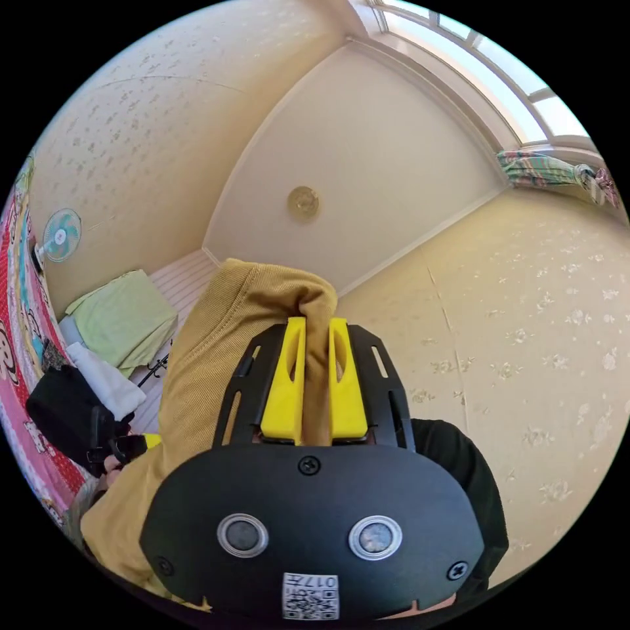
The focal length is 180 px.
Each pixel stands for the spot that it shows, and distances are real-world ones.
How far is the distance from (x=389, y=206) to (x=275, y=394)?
1.91 m

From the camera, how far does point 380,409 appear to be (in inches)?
2.67

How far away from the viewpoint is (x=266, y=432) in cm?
6.1

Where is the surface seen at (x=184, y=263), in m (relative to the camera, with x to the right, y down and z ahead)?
(-2.316, -1.021, 2.617)

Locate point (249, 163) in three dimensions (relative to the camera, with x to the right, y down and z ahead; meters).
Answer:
(-0.840, -1.935, 1.657)

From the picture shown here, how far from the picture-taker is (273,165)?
1601mm

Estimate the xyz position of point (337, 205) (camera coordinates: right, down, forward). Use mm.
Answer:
(199, -1195, 1675)

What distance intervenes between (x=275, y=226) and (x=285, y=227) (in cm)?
15.2

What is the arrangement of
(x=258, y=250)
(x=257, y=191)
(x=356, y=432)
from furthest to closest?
(x=258, y=250) > (x=257, y=191) > (x=356, y=432)

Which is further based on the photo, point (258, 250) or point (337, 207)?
point (258, 250)

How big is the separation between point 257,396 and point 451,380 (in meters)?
0.67

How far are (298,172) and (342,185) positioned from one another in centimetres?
51.5

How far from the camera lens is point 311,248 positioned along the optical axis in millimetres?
2130

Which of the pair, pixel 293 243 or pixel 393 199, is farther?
pixel 293 243

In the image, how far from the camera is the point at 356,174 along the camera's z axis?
139.9 centimetres

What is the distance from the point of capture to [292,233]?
2.11m

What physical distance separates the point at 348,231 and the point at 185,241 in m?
2.51

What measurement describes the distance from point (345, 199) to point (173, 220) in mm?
2174

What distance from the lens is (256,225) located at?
2.23 metres

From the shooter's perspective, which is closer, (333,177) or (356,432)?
(356,432)

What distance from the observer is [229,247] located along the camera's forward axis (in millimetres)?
2716

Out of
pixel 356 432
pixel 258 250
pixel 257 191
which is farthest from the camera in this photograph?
pixel 258 250

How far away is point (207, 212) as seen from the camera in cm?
225.6
